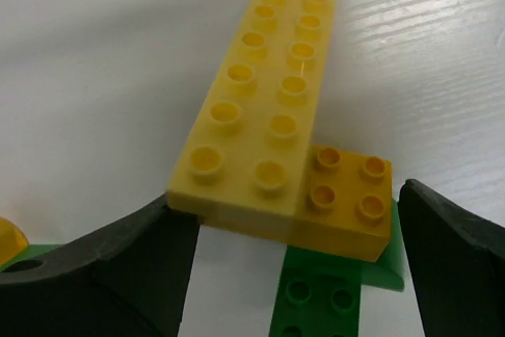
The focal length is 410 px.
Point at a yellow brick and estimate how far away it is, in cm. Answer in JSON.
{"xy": [239, 174], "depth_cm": 9.8}
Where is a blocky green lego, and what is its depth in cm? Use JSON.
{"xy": [313, 336], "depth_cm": 11.6}
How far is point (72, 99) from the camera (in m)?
0.18
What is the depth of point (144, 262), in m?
0.10
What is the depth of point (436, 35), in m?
0.17
